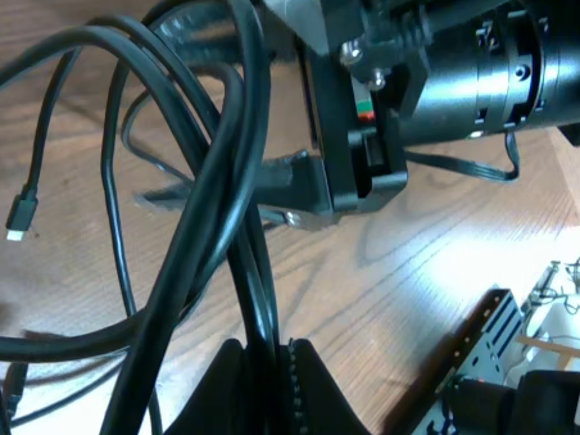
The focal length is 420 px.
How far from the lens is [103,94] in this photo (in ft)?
1.027

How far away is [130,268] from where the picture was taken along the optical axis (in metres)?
0.309

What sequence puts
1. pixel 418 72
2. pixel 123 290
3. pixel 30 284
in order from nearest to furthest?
pixel 418 72, pixel 30 284, pixel 123 290

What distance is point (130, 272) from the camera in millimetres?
309

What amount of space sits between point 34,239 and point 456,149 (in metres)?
0.539

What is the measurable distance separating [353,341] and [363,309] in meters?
0.036

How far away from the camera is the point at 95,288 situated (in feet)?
0.961

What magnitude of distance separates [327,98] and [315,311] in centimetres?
29.8

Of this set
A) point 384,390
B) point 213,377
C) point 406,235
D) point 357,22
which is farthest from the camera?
point 406,235

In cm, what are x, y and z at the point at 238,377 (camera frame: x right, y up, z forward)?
(-1.0, -3.0, 7.7)

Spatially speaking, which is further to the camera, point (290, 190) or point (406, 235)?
point (406, 235)

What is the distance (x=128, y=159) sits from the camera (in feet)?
1.048

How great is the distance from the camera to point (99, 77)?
313 mm

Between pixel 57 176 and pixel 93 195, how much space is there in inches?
1.08

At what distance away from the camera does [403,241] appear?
19.99 inches

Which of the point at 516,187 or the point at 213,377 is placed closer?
the point at 213,377

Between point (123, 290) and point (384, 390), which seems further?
point (384, 390)

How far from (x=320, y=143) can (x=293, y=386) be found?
94 millimetres

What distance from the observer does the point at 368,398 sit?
44.1 centimetres

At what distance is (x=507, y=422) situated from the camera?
1.376ft

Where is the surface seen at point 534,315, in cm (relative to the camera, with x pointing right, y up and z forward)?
(149.5, -59.8, 261.9)

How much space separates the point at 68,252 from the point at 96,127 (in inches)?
3.77

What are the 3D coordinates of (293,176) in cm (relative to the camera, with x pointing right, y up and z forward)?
(0.1, 1.4, 14.7)
